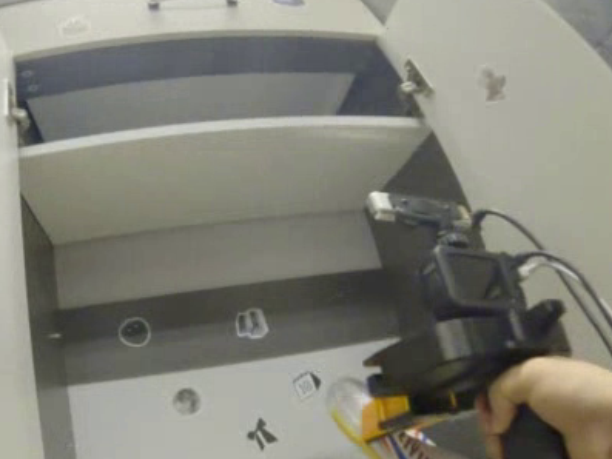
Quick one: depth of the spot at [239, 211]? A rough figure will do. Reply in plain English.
The distance between the lens and the spot at [239, 211] is 72 centimetres.
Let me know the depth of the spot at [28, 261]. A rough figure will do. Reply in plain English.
The z-distance from the camera to the spot at [28, 261] is 46 centimetres.
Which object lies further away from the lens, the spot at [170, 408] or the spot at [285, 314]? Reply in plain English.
Comparing how far the spot at [170, 408] and the spot at [285, 314] are from the camera, the farther is the spot at [285, 314].
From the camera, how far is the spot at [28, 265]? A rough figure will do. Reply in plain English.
In camera coordinates, the spot at [28, 265] has a depth of 45 centimetres.
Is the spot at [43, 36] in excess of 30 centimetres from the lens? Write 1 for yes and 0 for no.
1
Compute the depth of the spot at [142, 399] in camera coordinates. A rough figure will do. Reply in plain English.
The estimated depth of the spot at [142, 399] from the camera is 58 centimetres.
